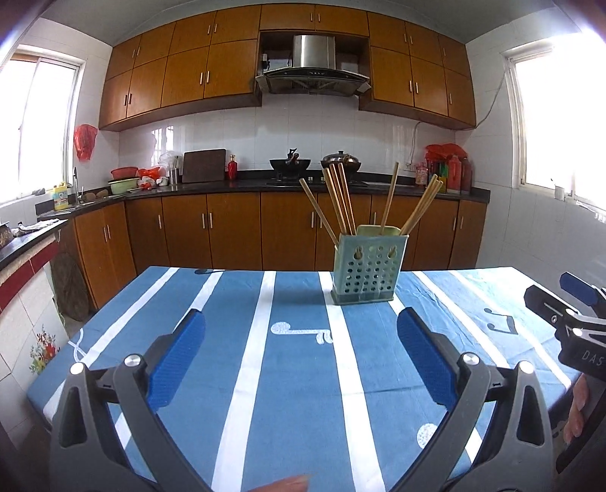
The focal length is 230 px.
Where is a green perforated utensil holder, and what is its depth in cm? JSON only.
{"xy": [367, 258], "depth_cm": 40.5}
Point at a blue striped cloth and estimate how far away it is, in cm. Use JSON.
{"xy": [295, 383], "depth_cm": 25.5}
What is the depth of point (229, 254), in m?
1.60
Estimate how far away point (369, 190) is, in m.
1.50
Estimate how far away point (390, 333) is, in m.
0.35
